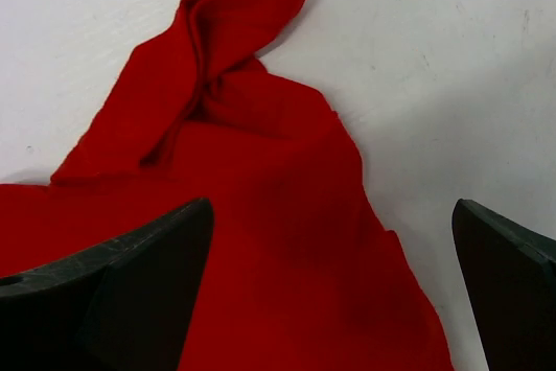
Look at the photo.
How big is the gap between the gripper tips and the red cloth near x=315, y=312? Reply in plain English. The gap from the gripper tips to the red cloth near x=315, y=312 is around 3.2 inches.
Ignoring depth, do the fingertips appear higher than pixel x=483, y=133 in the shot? No.
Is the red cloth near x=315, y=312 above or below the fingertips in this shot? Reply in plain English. The red cloth near x=315, y=312 appears below the fingertips in the shot.
